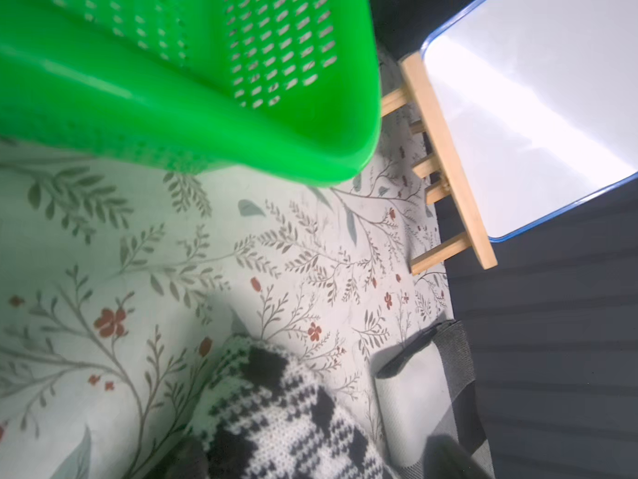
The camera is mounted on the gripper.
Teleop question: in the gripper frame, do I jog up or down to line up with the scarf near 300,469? Down.
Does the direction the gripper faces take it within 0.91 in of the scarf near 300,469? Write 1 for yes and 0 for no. 0
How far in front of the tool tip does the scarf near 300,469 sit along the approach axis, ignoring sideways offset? Approximately 2.8 cm.
